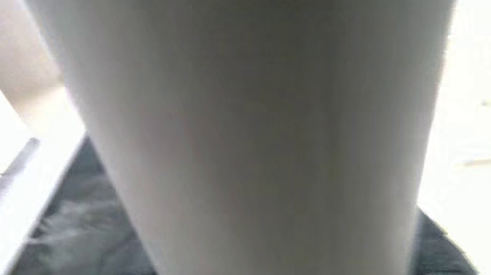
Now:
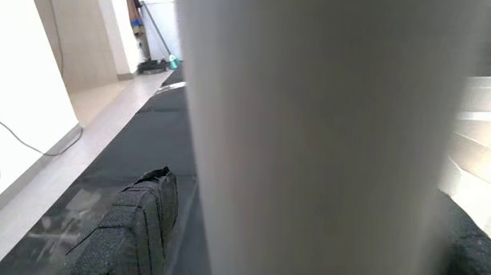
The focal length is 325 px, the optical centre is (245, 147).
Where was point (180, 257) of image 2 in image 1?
hidden
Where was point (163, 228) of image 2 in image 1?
on the gripper
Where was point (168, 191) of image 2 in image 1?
on the gripper
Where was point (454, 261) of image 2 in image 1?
on the gripper
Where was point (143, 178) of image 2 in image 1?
on the gripper
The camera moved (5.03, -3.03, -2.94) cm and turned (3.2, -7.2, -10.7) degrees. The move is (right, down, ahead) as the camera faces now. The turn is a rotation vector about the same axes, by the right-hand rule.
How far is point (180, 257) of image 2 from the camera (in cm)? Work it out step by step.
Same point in image 1: hidden, so can't triangulate
Estimated depth ≈ 27.0 cm
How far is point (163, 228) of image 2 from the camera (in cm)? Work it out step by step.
Same point in image 1: it moves with the camera, so can't triangulate
Estimated depth ≈ 9.1 cm
